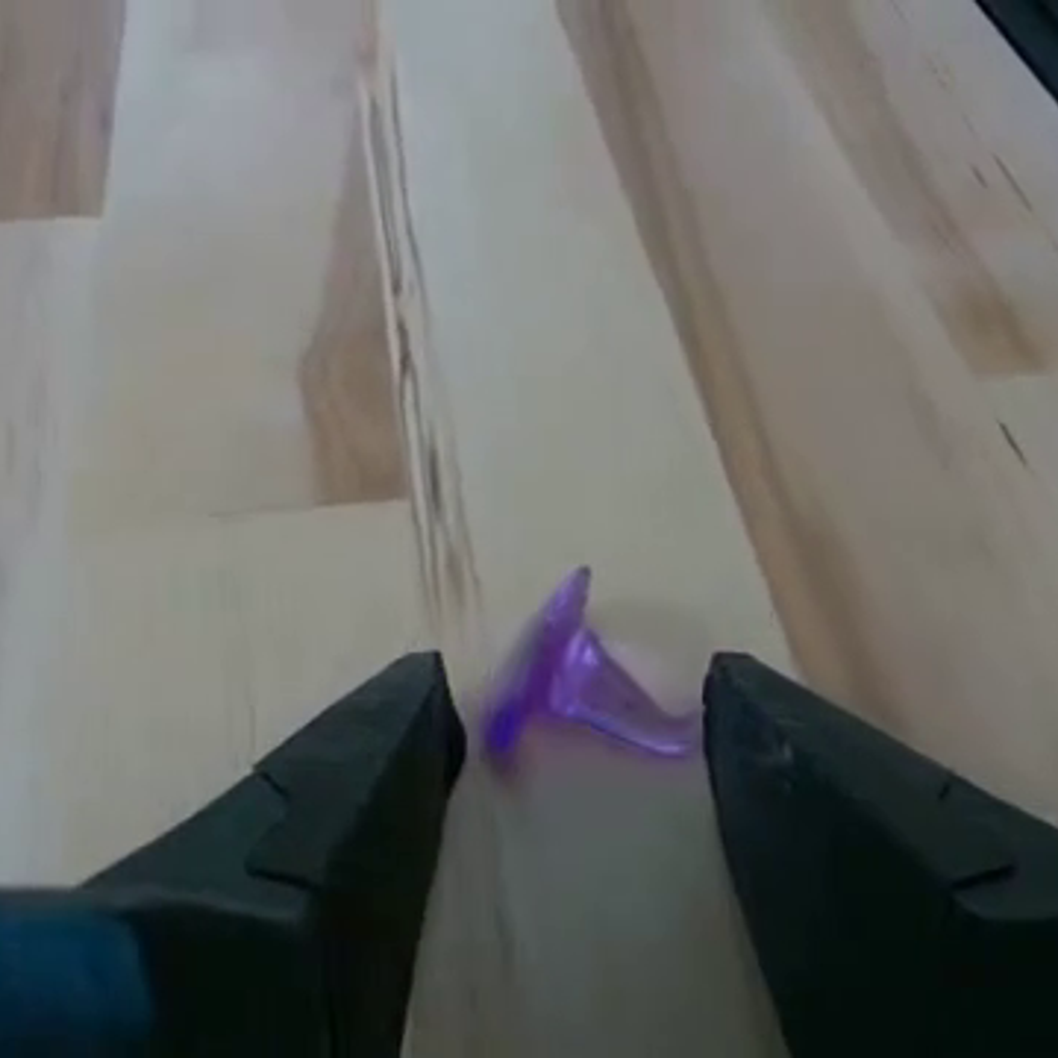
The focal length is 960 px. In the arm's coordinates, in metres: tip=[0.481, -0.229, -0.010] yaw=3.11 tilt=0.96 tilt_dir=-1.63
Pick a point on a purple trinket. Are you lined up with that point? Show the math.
Purple trinket: pixel (562, 692)
Going straight down, the gripper lands at: (584, 703)
Offset right in the picture ≈ -0.003 m
Offset up in the picture ≈ -0.001 m
Picture right, in the arm's axes = (cos(yaw), sin(yaw)) = (cos(3.11), sin(3.11)) = (-1.000, 0.032)
Picture up, in the arm's axes = (-sin(yaw), cos(yaw)) = (-0.032, -1.000)
Move = offset right · picture right + offset up · picture up = -0.003 · (-1.000, 0.032) + (-0.001) · (-0.032, -1.000) = (0.003, 0.001) m
Target = tip + move = (0.481, -0.229) + (0.003, 0.001) = (0.484, -0.228) m
Distance to move = √(0.003² + 0.001²) = 0.003 m
Lined up (within 0.02 m)? 0.003 < 0.02, so yes
